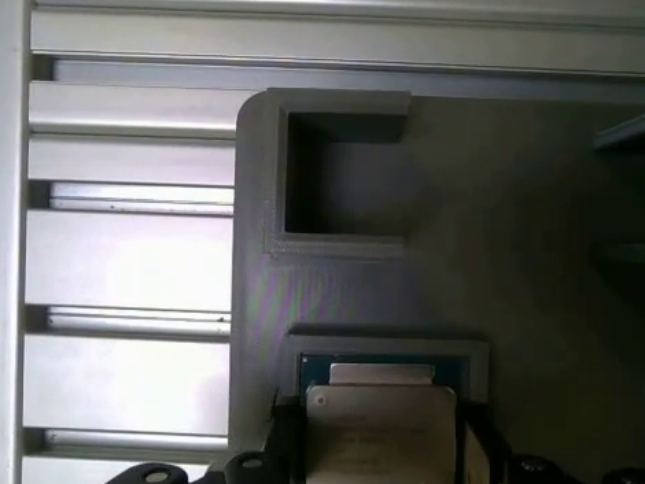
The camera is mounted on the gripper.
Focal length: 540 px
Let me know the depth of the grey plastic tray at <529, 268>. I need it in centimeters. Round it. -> Approximately 16 cm
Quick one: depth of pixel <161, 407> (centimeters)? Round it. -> Approximately 17 cm
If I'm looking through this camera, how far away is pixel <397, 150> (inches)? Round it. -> Approximately 6 in
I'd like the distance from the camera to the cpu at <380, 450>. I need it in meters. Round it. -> Approximately 0.15 m
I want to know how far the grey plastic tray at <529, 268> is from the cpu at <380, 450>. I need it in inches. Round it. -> Approximately 3 in
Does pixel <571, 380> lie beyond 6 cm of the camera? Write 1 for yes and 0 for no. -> 1
